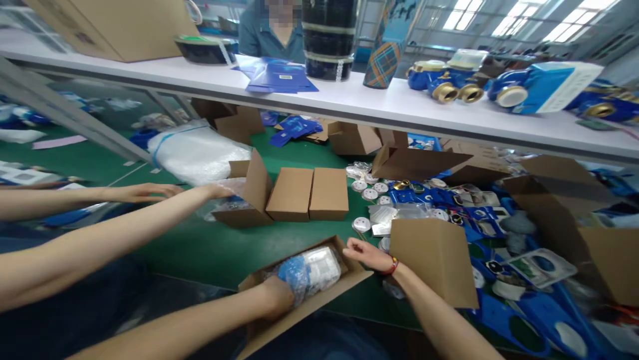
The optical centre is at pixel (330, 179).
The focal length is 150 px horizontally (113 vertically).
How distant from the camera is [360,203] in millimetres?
668

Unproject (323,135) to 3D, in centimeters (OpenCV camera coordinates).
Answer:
(-4.3, -34.3, 91.6)

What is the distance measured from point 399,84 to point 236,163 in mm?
575

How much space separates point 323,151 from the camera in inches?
34.90

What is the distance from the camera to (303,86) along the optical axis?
0.32 meters

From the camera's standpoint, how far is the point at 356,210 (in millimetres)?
645

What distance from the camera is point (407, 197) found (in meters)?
0.64

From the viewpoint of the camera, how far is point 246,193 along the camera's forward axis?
384 millimetres

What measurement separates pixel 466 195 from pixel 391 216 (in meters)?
0.38

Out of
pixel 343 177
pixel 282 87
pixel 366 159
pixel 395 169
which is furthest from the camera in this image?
pixel 366 159

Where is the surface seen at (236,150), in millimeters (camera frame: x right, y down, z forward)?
(-420, -166, 684)

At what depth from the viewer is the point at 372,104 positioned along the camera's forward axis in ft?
0.98

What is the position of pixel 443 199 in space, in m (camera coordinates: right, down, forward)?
(0.494, 0.122, 0.674)

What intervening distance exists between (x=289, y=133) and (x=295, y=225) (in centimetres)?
69.0

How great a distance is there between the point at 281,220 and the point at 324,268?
0.25m

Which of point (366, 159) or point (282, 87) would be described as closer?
point (282, 87)

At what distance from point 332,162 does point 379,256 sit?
0.59m

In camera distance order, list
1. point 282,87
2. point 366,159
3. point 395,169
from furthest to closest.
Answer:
point 366,159 → point 395,169 → point 282,87

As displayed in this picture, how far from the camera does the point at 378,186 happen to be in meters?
0.71

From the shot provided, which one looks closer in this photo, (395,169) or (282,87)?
(282,87)

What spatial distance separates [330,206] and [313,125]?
691 millimetres

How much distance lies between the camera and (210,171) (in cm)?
64.1
